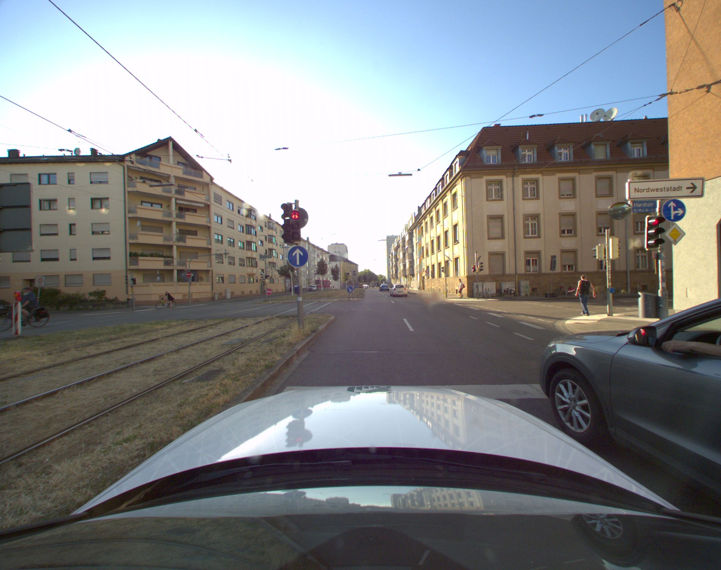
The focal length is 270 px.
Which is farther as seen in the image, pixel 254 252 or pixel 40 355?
pixel 254 252

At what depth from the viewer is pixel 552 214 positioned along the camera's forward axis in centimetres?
2474

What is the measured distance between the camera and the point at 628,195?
7159mm

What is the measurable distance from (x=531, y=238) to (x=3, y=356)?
100 ft

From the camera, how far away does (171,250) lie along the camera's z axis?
31.6 m

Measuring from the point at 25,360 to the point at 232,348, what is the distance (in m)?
4.22

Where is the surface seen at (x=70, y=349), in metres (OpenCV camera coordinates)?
(-7.41, 1.65, 6.77)

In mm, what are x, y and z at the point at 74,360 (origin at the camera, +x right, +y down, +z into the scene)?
(-6058, 1576, 5612)

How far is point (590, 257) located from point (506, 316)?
19834 millimetres

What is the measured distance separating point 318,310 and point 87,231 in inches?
1258

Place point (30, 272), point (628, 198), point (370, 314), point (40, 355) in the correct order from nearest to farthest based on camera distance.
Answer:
1. point (40, 355)
2. point (628, 198)
3. point (370, 314)
4. point (30, 272)

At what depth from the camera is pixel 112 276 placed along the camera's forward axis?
29.6 meters

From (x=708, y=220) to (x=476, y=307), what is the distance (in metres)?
9.22

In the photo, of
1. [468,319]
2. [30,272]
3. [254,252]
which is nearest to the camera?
[468,319]

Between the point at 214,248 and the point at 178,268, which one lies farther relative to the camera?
the point at 214,248

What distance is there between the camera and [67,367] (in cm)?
525

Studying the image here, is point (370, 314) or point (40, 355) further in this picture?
point (370, 314)

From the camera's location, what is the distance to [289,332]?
770 centimetres

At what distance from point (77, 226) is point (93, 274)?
18.0 ft

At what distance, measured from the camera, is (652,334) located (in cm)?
202

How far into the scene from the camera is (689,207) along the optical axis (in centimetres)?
801

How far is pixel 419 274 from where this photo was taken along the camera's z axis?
46.5m

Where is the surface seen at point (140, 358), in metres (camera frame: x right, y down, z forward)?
(-4.86, 1.59, 5.82)
